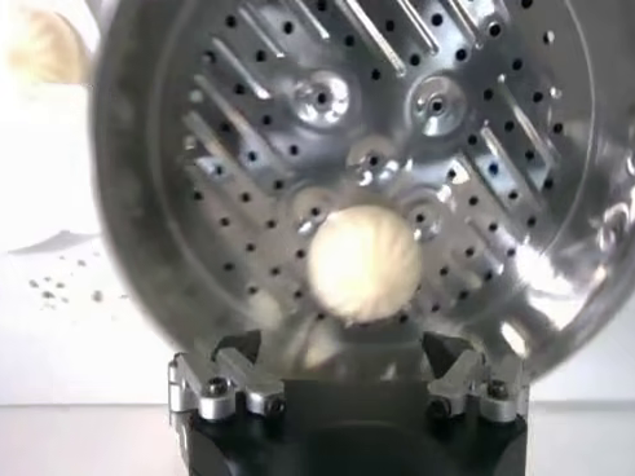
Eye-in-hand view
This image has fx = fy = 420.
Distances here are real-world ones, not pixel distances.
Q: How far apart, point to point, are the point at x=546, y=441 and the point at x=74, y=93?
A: roughly 60.6 cm
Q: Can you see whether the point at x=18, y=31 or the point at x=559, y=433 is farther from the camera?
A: the point at x=559, y=433
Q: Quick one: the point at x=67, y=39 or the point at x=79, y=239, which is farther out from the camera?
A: the point at x=79, y=239
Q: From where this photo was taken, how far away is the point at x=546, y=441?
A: roughly 45.4 cm
